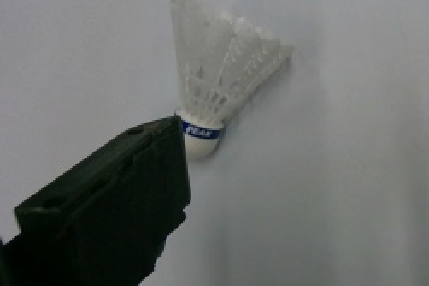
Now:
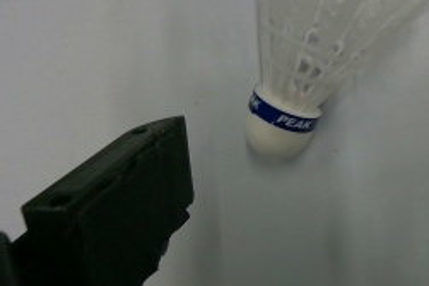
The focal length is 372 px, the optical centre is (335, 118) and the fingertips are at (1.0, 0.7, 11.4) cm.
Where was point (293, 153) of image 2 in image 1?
[204, 155]
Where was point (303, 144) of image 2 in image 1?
[212, 148]
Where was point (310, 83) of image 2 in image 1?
[218, 107]
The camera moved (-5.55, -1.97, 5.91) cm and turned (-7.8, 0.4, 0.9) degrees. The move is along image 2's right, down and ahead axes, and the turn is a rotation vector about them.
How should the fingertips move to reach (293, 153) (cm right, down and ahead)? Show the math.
Same point in image 1: (204, 155)
Lens distortion: small
Corrected for the turn = (204, 155) rotated by (7.8, -0.4, -0.9) degrees = (202, 106)
Shift in x = 202 - 293 = -91 px
Pixels from centre = 202 - 335 = -133 px
Depth = (focal length * move right - pixels from centre * move ahead) / shift = (372 * (-5.55) - (-133) * 5.91) / (-91) = (-2064.6 - (-786.03)) / (-91) = -1278.57 / (-91) = 14.1 cm
Right of the camera = (x - centre x) * depth / focal length = (293 - 335) * 14.1 / 372 = -1.6 cm
Down from the camera = (y - centre y) * depth / focal length = (153 - 118) * 14.1 / 372 = 1.3 cm
From the fingertips = (right, down, depth) - fingertips = (-1.6, 1.3, 14.1) - (1.0, 0.7, 11.4) = (-2.6, 0.6, 2.7) cm
Would the fingertips close on that exact spot? no
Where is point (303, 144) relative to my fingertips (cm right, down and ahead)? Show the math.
Same point in image 1: (212, 148)
Lens distortion: small
Corrected for the turn = (212, 148) rotated by (7.8, -0.4, -0.9) degrees = (209, 99)
Shift in x = 209 - 303 = -94 px
Pixels from centre = 209 - 335 = -126 px
Depth = (focal length * move right - pixels from centre * move ahead) / shift = (372 * (-5.55) - (-126) * 5.91) / (-94) = (-2064.6 - (-744.66)) / (-94) = -1319.94 / (-94) = 14.0 cm
Right of the camera = (x - centre x) * depth / focal length = (303 - 335) * 14.0 / 372 = -1.2 cm
Down from the camera = (y - centre y) * depth / focal length = (144 - 118) * 14.0 / 372 = 1.0 cm
From the fingertips = (right, down, depth) - fingertips = (-1.2, 1.0, 14.0) - (1.0, 0.7, 11.4) = (-2.2, 0.3, 2.6) cm
Would the fingertips close on that exact spot? no
